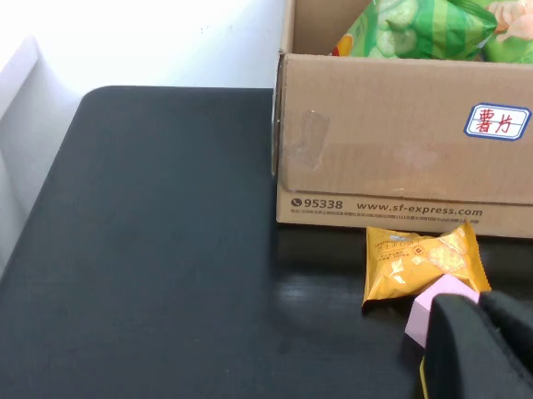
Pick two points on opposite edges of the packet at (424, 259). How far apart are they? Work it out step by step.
Real size ≈ 7.4 cm
Opposite edges: (366, 265), (479, 254)
Size in pixels = sqrt((479 - 366)^2 + (265 - 254)^2) = 114 px
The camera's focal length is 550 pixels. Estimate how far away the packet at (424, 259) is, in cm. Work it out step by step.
Depth = focal length * real size / size in pixels = 550 * 7.4 / 114 = 35.7 cm
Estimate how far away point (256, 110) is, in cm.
57.0
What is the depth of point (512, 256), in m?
0.415
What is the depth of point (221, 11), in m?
0.582
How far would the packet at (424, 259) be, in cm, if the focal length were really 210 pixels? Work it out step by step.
Depth = focal length * real size / size in pixels = 210 * 7.4 / 114 = 13.6 cm
